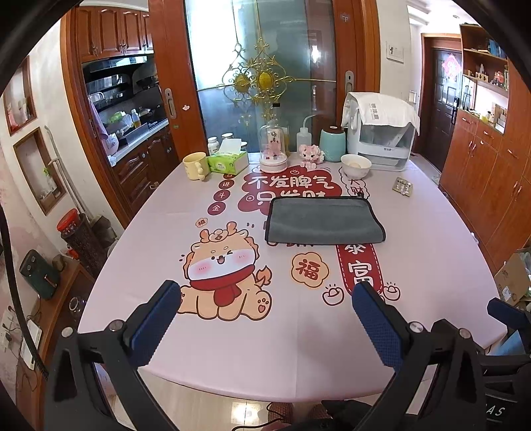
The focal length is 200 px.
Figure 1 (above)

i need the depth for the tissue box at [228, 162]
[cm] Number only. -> 72.1
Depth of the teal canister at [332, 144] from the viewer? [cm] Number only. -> 72.7
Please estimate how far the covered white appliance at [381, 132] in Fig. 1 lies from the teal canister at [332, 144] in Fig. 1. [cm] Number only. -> 20.7
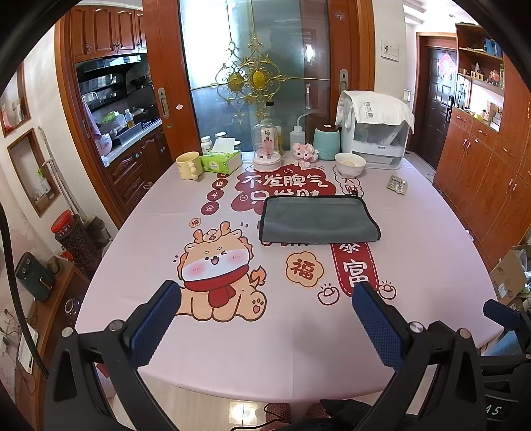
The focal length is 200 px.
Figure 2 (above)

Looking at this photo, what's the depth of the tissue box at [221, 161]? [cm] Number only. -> 71.0
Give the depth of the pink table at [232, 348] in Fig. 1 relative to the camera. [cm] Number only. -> 31.3
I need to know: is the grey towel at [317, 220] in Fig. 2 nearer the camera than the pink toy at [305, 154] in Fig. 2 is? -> yes
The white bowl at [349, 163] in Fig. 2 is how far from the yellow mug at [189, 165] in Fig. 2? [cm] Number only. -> 57.7
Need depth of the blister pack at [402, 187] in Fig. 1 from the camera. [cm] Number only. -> 61.4
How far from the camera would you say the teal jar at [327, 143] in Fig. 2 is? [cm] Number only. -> 72.9
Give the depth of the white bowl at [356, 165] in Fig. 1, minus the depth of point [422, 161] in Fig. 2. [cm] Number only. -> -171.5
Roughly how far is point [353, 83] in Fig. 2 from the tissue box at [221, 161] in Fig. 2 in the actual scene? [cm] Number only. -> 64.1
